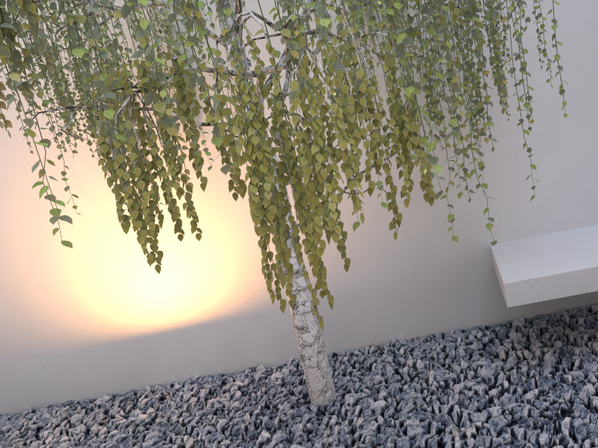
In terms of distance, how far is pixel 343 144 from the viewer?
4.74 ft

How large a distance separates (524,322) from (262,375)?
1.33 meters

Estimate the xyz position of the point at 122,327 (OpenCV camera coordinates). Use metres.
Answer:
(-0.87, 0.53, 3.52)

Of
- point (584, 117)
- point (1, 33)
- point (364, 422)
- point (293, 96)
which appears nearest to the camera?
point (293, 96)

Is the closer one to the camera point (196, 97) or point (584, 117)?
point (584, 117)

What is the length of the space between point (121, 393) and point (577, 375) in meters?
2.37

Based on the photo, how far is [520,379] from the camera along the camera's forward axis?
2.45 metres

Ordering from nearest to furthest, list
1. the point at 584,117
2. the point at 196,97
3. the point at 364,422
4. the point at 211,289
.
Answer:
the point at 364,422
the point at 584,117
the point at 196,97
the point at 211,289

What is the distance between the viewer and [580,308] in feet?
9.79

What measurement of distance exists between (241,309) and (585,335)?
1.71 m

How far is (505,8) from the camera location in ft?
9.30

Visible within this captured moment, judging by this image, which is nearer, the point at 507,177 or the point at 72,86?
the point at 507,177

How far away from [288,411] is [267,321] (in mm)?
688

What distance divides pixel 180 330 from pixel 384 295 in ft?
3.47

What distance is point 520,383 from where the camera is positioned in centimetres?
242

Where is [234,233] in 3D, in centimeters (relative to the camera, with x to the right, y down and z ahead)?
(-31, 5, 330)

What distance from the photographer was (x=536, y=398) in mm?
2266

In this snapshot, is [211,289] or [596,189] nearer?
[596,189]

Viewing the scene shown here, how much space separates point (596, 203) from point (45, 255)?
273 centimetres

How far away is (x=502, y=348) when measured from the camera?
2.76 metres

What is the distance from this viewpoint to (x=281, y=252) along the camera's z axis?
1737 mm

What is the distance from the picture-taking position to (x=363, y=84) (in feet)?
5.03

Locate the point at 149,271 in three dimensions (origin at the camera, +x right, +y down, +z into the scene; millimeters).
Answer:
(-721, 244, 3431)
